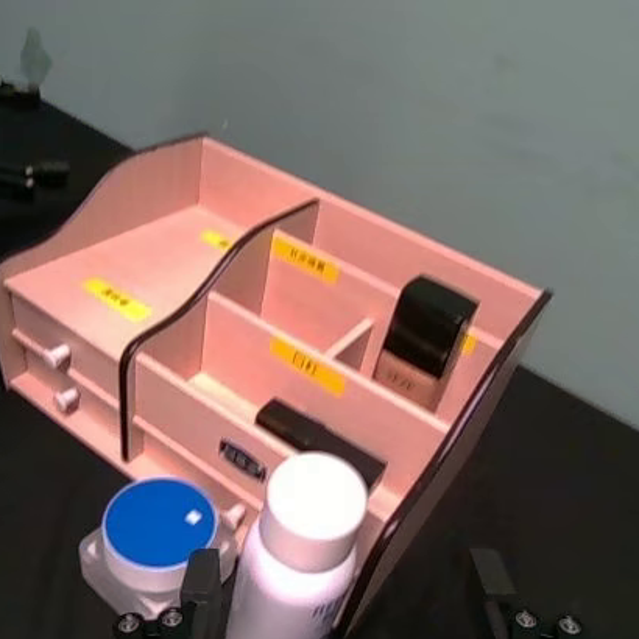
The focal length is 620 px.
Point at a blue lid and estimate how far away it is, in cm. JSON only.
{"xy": [158, 521], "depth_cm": 29.4}
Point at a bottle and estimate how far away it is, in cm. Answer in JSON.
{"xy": [296, 560], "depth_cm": 21.0}
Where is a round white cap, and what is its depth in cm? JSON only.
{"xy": [317, 494], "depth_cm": 21.0}
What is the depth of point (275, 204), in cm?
44.2
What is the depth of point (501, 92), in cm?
47.2
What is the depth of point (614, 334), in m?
0.502
